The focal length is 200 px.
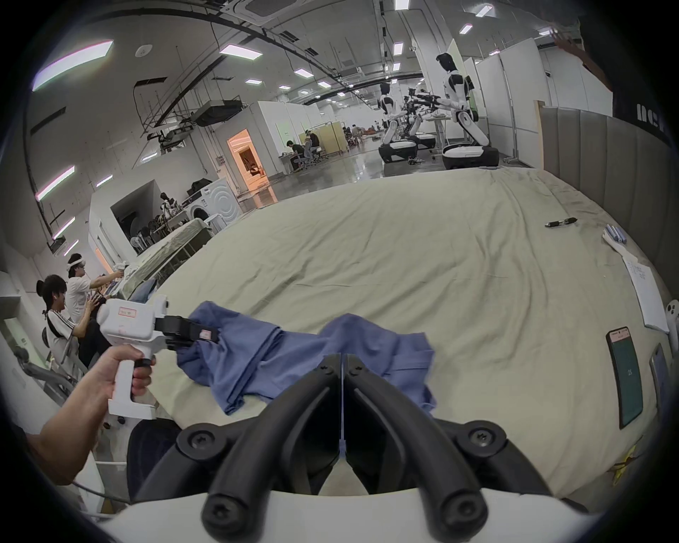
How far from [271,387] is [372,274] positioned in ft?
0.876

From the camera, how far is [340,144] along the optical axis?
22.295 feet

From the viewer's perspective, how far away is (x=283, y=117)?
6.203 m

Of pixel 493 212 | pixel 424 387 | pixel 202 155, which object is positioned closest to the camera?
pixel 424 387

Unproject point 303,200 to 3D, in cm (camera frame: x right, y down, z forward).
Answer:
(-19.4, -38.0, 102.5)

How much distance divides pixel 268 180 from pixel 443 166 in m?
6.521

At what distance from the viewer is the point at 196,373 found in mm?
271

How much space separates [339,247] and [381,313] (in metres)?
0.246

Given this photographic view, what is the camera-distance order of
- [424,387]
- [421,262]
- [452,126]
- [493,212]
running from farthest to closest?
[452,126], [493,212], [421,262], [424,387]

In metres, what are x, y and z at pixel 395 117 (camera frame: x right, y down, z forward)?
(0.993, -2.728, 2.801)

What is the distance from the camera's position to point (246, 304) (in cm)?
43.4

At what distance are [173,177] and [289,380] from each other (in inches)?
315.29

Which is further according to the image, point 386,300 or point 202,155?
point 202,155

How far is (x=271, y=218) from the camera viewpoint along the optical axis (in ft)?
3.070

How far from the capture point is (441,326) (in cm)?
25.6

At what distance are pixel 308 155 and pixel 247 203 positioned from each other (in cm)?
309.8

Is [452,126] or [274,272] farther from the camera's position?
[452,126]

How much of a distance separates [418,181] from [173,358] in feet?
3.451

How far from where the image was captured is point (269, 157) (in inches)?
251.10

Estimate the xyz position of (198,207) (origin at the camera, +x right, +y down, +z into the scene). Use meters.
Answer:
(-1.994, -0.907, 2.300)

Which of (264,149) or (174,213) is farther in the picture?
(264,149)

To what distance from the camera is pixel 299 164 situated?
647.1 cm

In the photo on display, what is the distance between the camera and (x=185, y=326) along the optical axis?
0.913 feet
